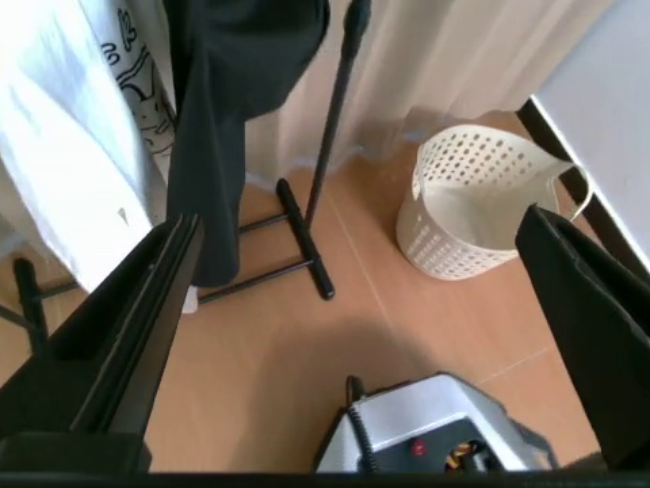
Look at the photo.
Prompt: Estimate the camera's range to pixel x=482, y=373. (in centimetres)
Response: roughly 124 centimeters

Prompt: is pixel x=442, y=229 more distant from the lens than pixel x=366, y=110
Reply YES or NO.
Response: NO

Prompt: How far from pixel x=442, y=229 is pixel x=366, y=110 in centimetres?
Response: roughly 43 centimeters

